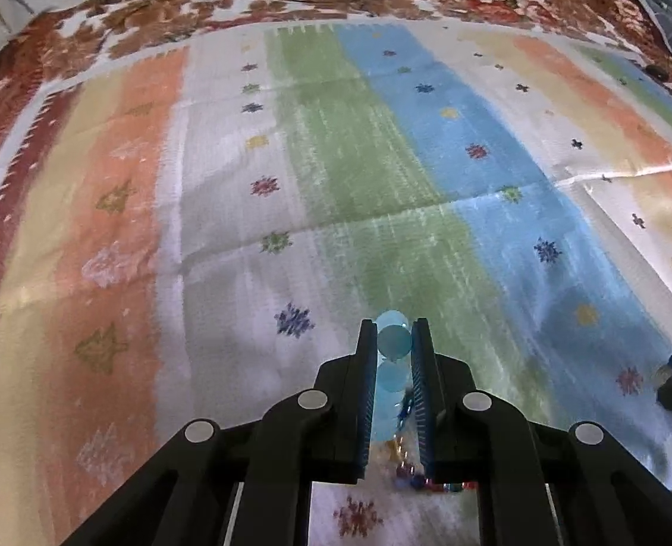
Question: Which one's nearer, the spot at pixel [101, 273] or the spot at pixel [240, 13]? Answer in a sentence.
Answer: Of the spot at pixel [101, 273] and the spot at pixel [240, 13], the lower depth value goes to the spot at pixel [101, 273].

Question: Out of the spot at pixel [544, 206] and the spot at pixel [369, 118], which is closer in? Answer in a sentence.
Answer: The nearer to the camera, of the spot at pixel [544, 206] and the spot at pixel [369, 118], is the spot at pixel [544, 206].

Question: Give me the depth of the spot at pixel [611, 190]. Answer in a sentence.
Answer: The spot at pixel [611, 190] lies at roughly 28.3 centimeters from the camera.

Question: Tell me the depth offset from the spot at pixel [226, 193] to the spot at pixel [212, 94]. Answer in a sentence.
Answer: The offset in depth of the spot at pixel [212, 94] relative to the spot at pixel [226, 193] is 8.7 centimeters.

